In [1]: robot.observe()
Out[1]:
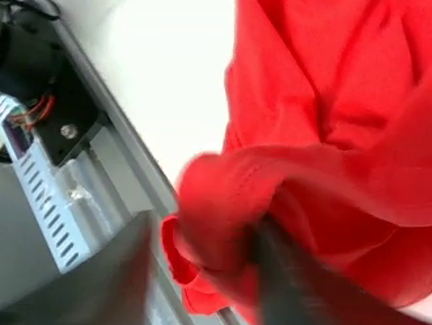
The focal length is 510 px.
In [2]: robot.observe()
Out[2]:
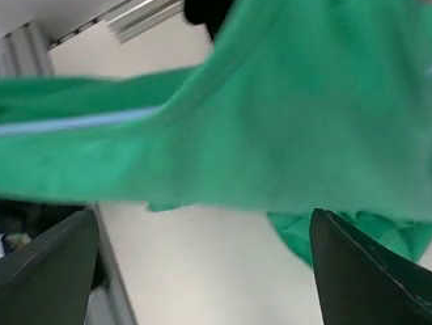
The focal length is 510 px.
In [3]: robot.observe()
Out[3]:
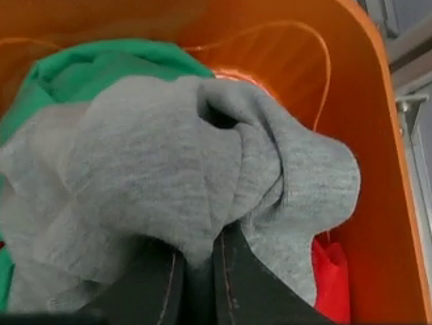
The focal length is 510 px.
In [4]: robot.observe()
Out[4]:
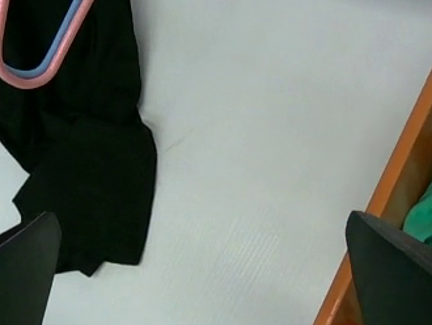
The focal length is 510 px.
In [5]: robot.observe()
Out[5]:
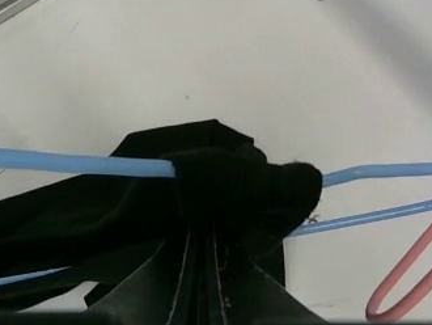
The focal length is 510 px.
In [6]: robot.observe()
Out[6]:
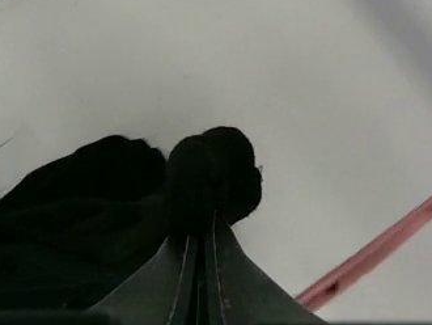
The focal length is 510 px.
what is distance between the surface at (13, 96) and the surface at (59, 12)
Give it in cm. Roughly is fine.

10 cm

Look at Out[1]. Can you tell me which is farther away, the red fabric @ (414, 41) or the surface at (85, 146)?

the surface at (85, 146)

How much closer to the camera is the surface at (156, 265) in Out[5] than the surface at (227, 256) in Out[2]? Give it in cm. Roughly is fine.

40 cm

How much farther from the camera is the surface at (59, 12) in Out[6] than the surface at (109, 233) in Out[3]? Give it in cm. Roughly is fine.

42 cm

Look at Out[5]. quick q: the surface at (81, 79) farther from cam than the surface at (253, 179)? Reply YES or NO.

YES

